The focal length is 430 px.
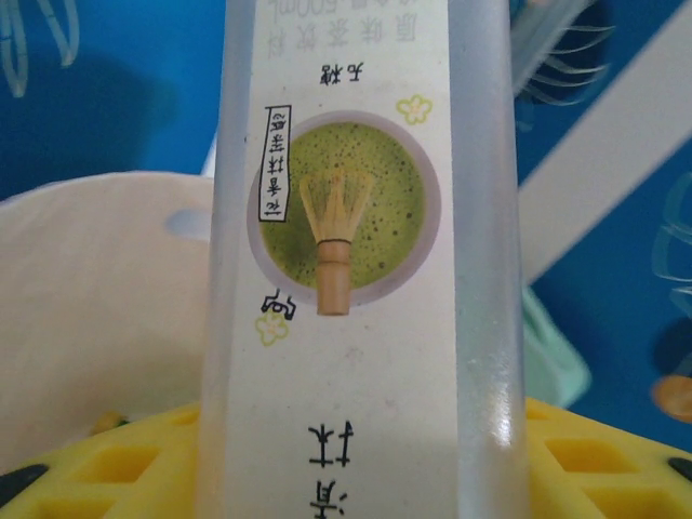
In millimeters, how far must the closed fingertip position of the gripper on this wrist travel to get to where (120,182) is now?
236

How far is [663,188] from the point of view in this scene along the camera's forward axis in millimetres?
521

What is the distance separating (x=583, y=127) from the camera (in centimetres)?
57.1

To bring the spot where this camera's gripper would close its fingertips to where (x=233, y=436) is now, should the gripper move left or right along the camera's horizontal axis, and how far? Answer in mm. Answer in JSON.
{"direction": "left", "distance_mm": 18}

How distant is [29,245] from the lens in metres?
0.219

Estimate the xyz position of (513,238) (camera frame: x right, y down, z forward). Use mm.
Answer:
(26, -3, 66)

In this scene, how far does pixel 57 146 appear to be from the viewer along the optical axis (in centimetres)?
33.9

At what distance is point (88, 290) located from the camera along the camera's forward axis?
11.33 inches

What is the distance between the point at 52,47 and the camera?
0.289 metres

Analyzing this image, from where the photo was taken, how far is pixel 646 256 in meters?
0.540

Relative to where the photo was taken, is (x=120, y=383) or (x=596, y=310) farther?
(x=596, y=310)

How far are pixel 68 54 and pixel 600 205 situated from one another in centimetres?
60.9

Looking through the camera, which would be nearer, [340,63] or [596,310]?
[340,63]

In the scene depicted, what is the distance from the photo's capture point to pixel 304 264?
2.54 inches

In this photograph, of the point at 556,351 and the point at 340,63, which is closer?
the point at 340,63

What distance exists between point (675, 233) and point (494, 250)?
596mm

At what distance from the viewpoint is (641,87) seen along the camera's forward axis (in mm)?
524

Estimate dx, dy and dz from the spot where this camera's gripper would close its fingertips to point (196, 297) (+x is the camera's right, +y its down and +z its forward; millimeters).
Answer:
(-131, -1, 271)

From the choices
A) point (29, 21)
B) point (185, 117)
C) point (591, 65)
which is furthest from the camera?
point (591, 65)

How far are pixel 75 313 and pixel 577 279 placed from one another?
0.599 meters

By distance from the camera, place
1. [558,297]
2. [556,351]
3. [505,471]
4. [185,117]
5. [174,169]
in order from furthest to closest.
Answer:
[558,297]
[556,351]
[174,169]
[185,117]
[505,471]

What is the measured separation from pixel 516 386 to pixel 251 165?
0.053m

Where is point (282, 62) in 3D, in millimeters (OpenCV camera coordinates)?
(-11, -33, 72)

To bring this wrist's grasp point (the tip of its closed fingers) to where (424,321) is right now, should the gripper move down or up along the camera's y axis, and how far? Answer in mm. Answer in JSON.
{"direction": "up", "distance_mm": 26}

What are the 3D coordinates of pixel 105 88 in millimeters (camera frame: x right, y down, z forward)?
(-188, -133, 328)

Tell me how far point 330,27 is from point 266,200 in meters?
0.032
